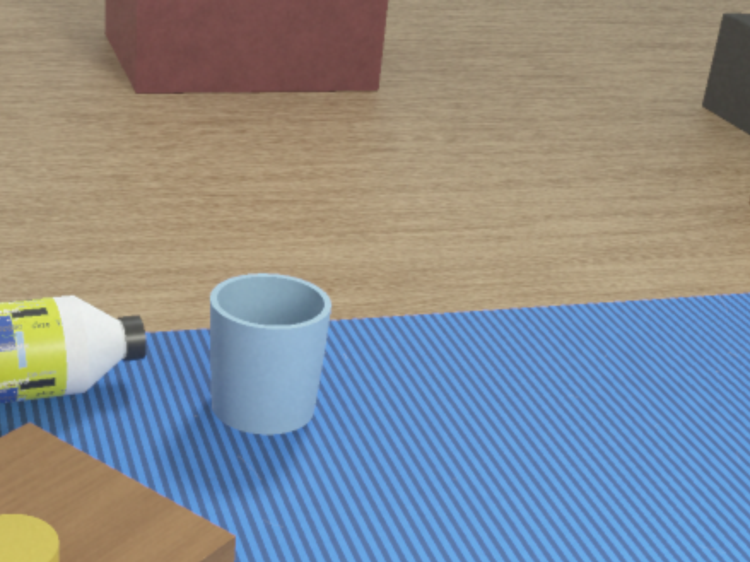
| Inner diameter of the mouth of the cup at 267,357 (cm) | 7 |
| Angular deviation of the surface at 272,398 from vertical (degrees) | 4 |
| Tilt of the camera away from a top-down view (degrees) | 64 |
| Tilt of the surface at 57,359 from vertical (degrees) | 15 |
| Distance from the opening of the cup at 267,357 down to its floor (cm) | 7 |
